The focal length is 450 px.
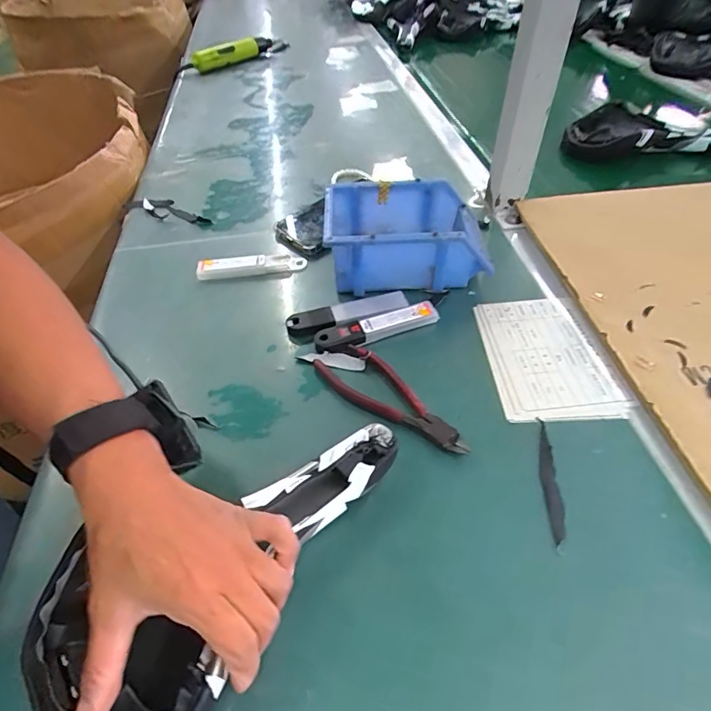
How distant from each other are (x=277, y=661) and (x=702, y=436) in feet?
1.179

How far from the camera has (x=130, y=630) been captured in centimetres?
23.7

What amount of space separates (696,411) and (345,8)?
1.559m

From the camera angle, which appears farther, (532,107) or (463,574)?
(532,107)

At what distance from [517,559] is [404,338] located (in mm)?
225

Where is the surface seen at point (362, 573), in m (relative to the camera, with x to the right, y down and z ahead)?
(0.005, 0.155, 0.316)

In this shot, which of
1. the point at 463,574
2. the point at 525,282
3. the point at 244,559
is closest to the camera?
the point at 244,559

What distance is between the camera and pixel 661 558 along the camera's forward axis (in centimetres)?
31.0

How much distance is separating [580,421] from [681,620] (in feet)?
0.495

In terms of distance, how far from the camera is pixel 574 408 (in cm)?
39.0

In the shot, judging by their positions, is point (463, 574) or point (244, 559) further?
point (463, 574)

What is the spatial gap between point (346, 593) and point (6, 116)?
120.7 centimetres

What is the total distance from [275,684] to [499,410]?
0.264 m

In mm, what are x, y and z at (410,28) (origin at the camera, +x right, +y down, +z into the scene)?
(136, -802, 1091)

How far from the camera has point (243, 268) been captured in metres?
0.524

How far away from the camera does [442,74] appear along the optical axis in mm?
1009

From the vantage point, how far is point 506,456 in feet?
1.183

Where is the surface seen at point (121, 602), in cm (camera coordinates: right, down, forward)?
(-12.3, 13.0, 23.5)

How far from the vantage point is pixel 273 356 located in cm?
57.7

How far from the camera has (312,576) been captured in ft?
1.032

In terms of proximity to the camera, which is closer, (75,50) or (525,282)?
(525,282)

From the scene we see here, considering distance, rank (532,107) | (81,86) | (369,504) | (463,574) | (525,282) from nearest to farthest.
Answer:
(463,574), (369,504), (525,282), (532,107), (81,86)

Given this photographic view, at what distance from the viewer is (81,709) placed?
22.3 centimetres
